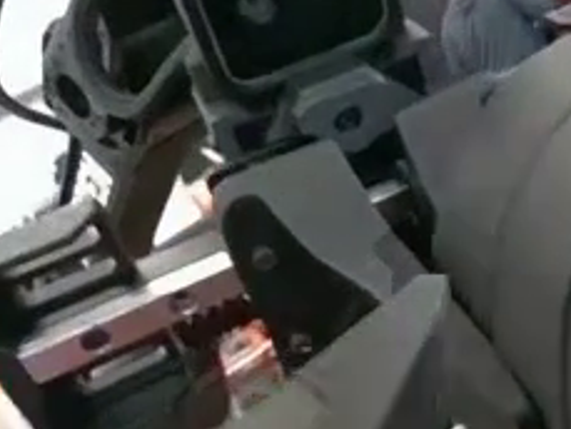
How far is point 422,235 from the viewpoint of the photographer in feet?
0.543

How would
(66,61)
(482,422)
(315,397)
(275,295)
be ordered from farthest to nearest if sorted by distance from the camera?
(66,61) > (275,295) > (482,422) > (315,397)

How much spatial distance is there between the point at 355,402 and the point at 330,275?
9.4 cm

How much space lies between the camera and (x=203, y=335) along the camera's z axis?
0.639ft

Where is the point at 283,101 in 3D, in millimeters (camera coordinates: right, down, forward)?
(0, -27, 195)

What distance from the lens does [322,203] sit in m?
0.172

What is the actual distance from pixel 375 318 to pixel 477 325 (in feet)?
0.146

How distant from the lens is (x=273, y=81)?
0.192 metres

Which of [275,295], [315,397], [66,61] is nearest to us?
[315,397]

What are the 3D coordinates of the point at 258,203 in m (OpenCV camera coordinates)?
(-0.005, -0.002, 0.174)

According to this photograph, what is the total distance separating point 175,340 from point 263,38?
0.236 ft

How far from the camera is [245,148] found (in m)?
0.194

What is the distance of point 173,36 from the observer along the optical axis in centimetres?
27.8

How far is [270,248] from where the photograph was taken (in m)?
0.168

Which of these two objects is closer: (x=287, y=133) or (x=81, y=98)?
(x=287, y=133)

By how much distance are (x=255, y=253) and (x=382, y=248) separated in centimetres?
2.6

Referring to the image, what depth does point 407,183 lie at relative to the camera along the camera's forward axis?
17.3cm

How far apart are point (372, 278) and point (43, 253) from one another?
0.075 meters

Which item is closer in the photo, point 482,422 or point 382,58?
point 482,422

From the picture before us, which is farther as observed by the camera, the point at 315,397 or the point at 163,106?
the point at 163,106

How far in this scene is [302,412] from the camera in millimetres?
69

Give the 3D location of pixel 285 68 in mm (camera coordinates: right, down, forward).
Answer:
(0, -34, 191)

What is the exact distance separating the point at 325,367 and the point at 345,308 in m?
0.084
